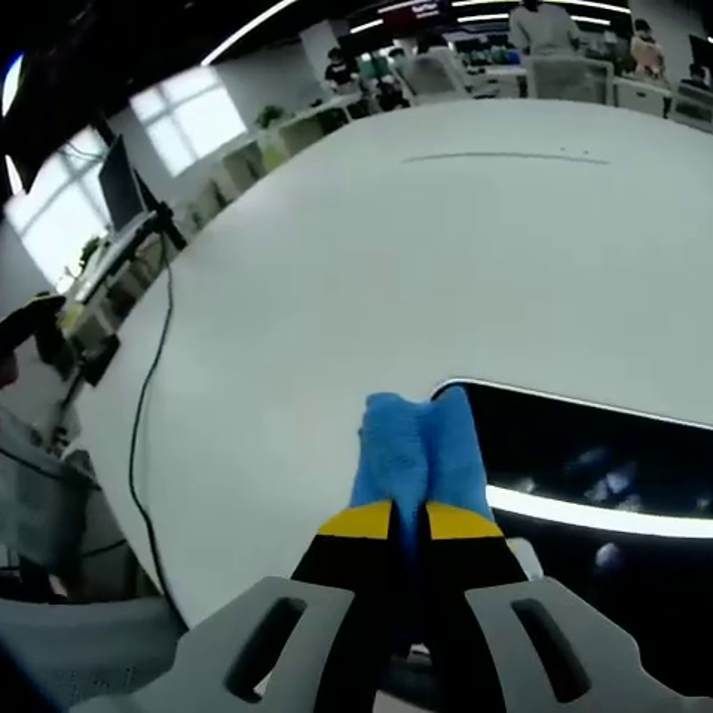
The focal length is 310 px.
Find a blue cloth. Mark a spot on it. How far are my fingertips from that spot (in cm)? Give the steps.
Where the fingertips would meet: pixel (419, 491), depth ≈ 12.8 cm
Blue cloth: pixel (421, 453), depth ≈ 11.4 cm
Forward = object depth - fingertip depth = 11.4 - 12.8 = -1.4 cm
Right of the fingertips ≈ -0.1 cm
Down from the fingertips ≈ -2.1 cm
Total distance = √(forward² + right² + down²) = √((-1.4)² + (-0.1)² + (-2.1)²) = 2.5 cm
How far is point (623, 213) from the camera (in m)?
0.214
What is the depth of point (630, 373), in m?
0.136
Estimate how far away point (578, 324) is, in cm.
16.4
